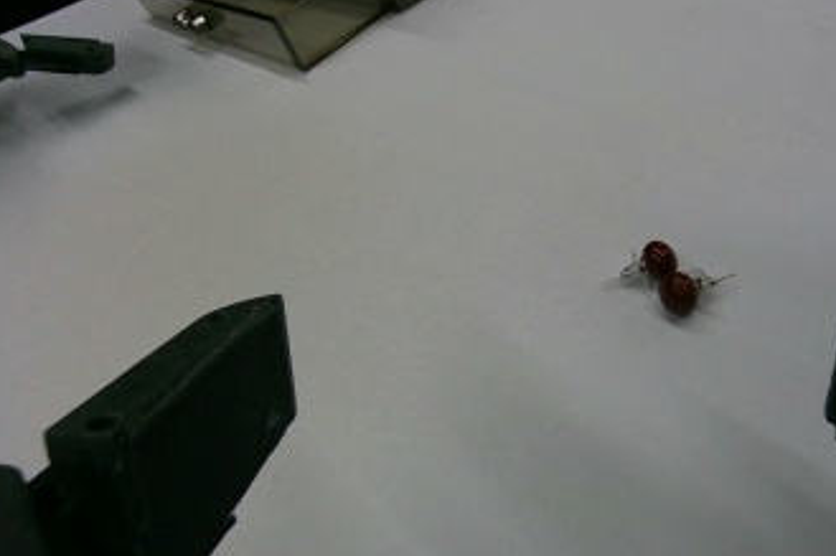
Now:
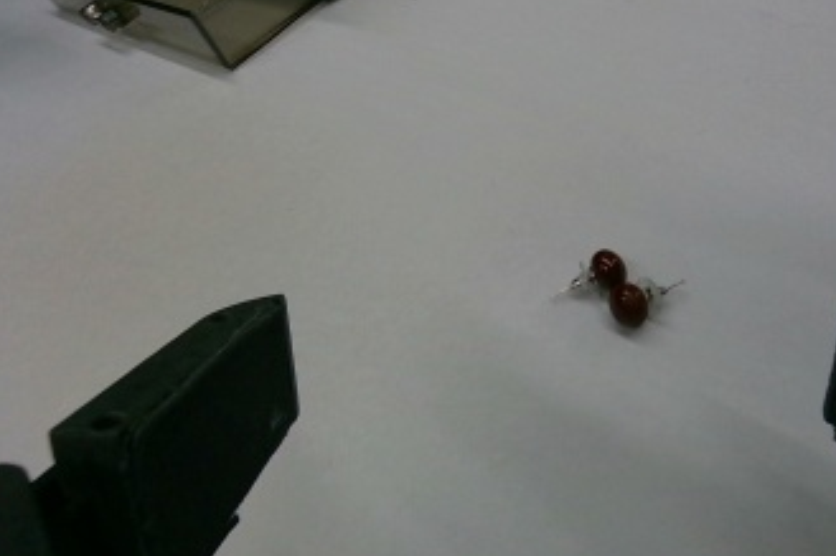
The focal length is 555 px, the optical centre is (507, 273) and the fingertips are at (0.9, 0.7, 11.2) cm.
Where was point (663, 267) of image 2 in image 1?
[713, 260]
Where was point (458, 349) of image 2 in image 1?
[509, 328]
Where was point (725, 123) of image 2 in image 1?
[779, 130]
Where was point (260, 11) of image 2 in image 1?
[333, 20]
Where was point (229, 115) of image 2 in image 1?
[298, 113]
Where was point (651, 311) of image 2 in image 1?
[700, 300]
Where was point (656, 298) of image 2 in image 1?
[706, 288]
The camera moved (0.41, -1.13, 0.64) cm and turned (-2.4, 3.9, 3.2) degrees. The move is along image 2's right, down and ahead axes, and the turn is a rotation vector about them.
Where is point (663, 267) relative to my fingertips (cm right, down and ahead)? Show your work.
Match in image 1: (713, 260)
Lens distortion: small
Without the rotation = (713, 260) rotated by (2.4, -3.9, -3.2) degrees = (670, 227)
Parallax in y = 227 - 267 = -40 px
Pixels from centre = 227 - 273 = -46 px
Depth = (focal length · move down - pixels from centre · move ahead) / parallax = (555 · (-1.13) - (-46) · 0.64) / (-40) = (-627.15 - (-29.44)) / (-40) = -597.71 / (-40) = 14.9 cm
Right of the camera = (x - centre x) · depth / focal length = (663 - 507) · 14.9 / 555 = 4.2 cm
Down from the camera = (y - centre y) · depth / focal length = (267 - 273) · 14.9 / 555 = -0.2 cm
Offset = (right, down, depth) - fingertips = (4.2, -0.2, 14.9) - (0.9, 0.7, 11.2) = (3.3, -0.9, 3.7) cm
Between the fingers? no
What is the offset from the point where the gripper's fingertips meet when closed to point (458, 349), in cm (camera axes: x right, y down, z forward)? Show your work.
Match in image 1: (509, 328)
Lens distortion: small
Without the rotation = (509, 328) rotated by (2.4, -3.9, -3.2) degrees = (474, 306)
Parallax in y = 306 - 349 = -43 px
Pixels from centre = 306 - 273 = 33 px
Depth = (focal length · move down - pixels from centre · move ahead) / parallax = (555 · (-1.13) - 33 · 0.64) / (-43) = (-627.15 - 21.12) / (-43) = -648.27 / (-43) = 15.1 cm
Right of the camera = (x - centre x) · depth / focal length = (458 - 507) · 15.1 / 555 = -1.3 cm
Down from the camera = (y - centre y) · depth / focal length = (349 - 273) · 15.1 / 555 = 2.1 cm
Offset = (right, down, depth) - fingertips = (-1.3, 2.1, 15.1) - (0.9, 0.7, 11.2) = (-2.2, 1.4, 3.9) cm
Between the fingers? no
